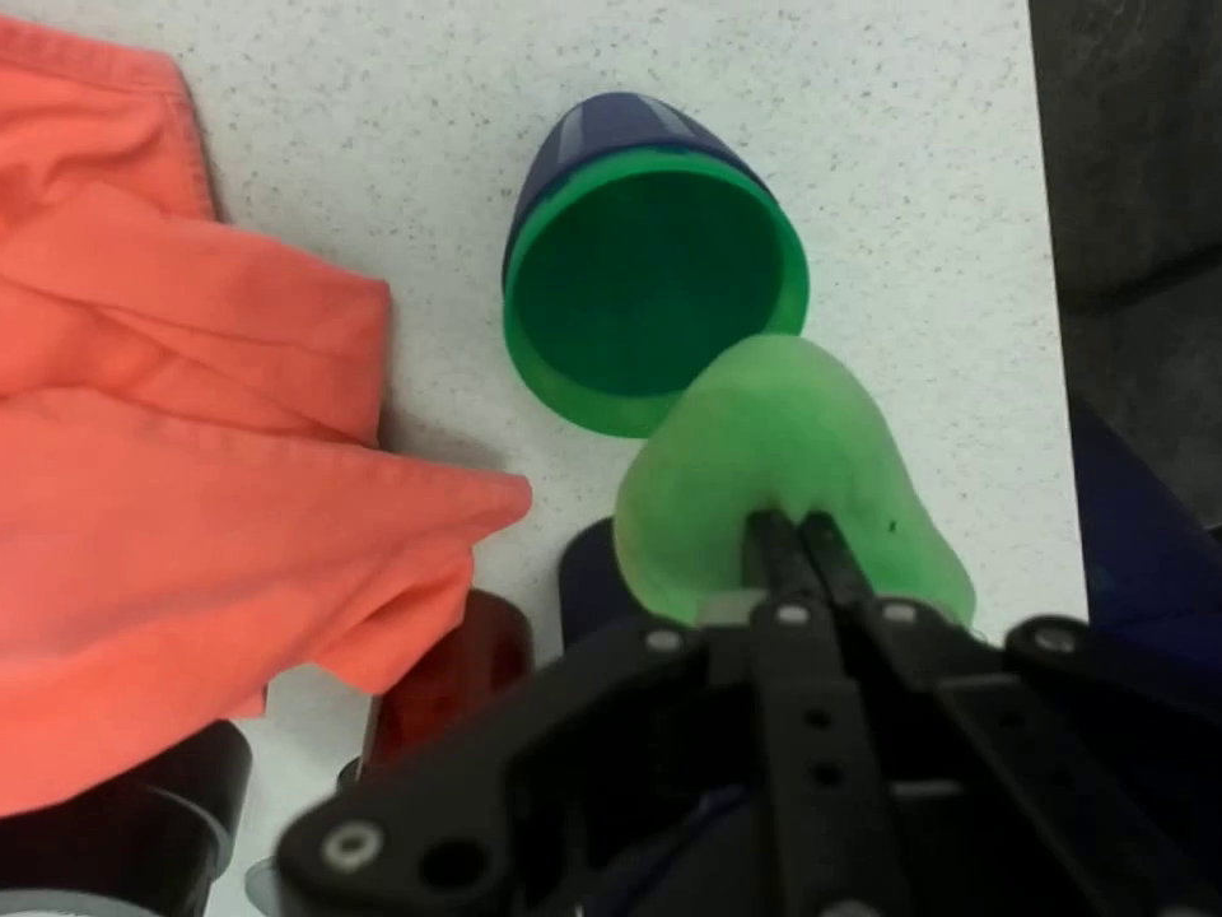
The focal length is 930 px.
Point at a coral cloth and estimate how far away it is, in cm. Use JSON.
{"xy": [112, 510], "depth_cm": 26.7}
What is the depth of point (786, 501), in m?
0.169
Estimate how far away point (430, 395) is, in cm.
35.9
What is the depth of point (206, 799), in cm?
40.6
